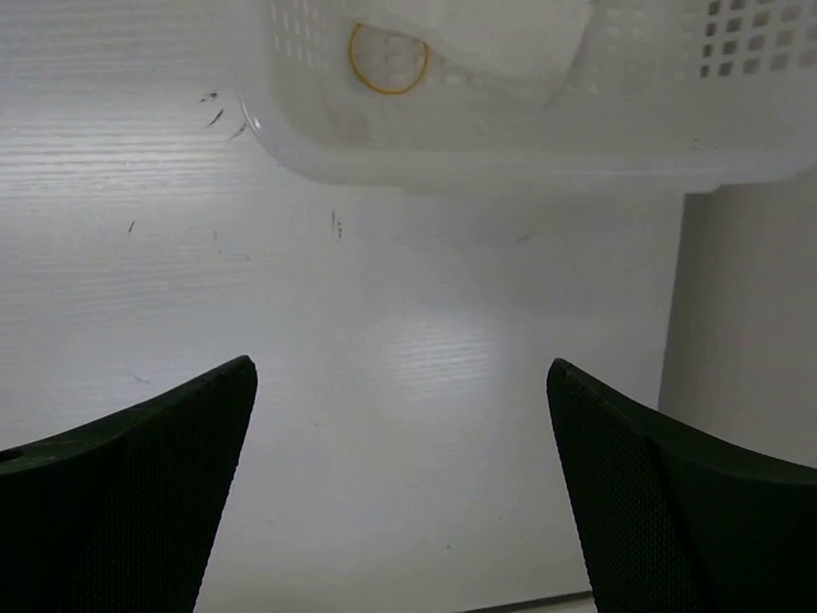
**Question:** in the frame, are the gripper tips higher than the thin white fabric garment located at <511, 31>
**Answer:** no

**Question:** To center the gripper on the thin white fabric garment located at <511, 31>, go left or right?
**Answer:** right

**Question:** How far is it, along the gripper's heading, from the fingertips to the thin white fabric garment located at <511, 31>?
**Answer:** 8.5 inches

